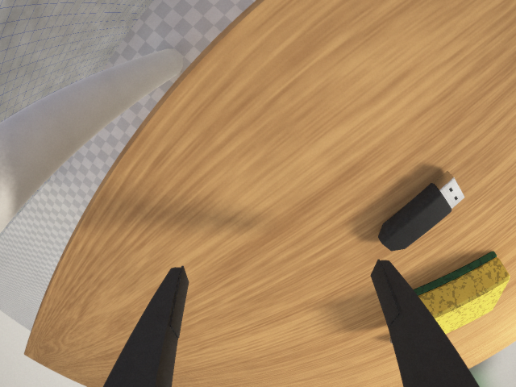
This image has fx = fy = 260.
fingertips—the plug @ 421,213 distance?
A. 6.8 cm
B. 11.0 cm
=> A. 6.8 cm
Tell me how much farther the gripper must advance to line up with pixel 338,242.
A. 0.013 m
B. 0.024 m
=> B. 0.024 m
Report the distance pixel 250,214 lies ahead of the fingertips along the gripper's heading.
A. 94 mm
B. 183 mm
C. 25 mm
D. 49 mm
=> C. 25 mm
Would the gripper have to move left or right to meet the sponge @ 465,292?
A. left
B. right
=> B. right
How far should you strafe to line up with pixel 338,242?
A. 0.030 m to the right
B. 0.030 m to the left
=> A. 0.030 m to the right
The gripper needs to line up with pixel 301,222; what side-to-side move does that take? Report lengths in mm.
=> 10 mm to the right
